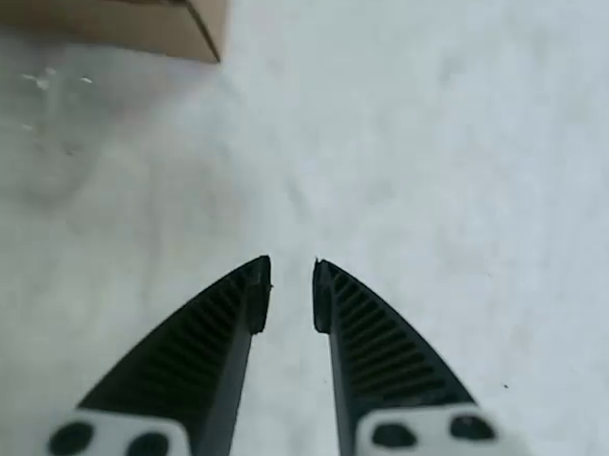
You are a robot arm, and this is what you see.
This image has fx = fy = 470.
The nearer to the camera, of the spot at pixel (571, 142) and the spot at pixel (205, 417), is the spot at pixel (205, 417).
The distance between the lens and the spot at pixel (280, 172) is 18.9cm.
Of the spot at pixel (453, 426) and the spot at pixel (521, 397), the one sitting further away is the spot at pixel (521, 397).
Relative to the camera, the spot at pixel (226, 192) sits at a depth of 18.9cm.
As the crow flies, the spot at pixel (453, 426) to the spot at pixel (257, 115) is 14.2cm.
